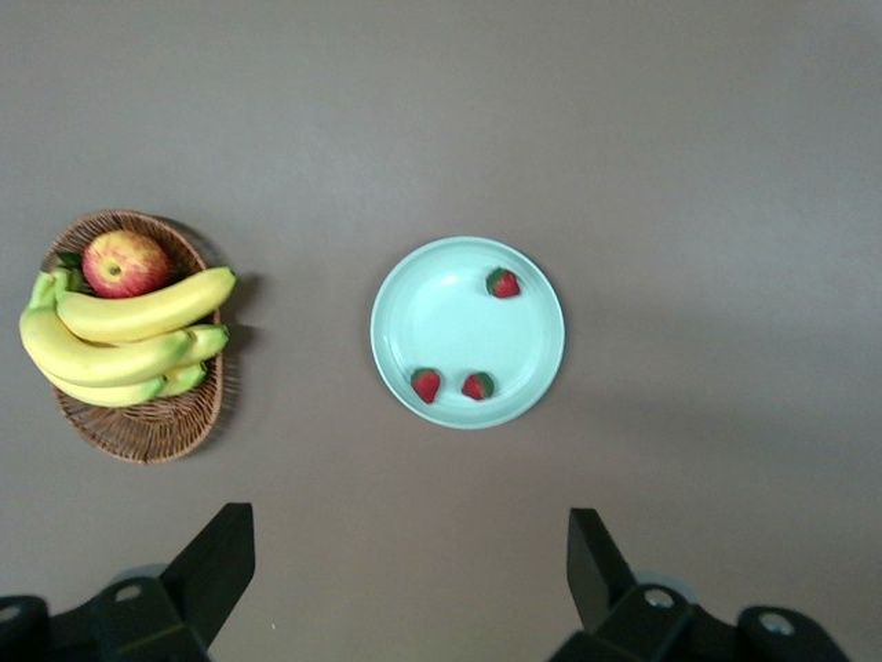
What's the actual width across the pale mint-green plate? Use millimeters. Number only.
=> 199
Depth of the pale mint-green plate from the viewer? Use millimeters. Number only.
=> 571
Looking at this photo, what's the depth of the dark red strawberry seen at <478, 386>? Use millimeters. Number only.
=> 556
What is the true 3D distance from the small red strawberry seen at <503, 286> to the dark red strawberry seen at <478, 386>? Use millimeters. Number only.
=> 107
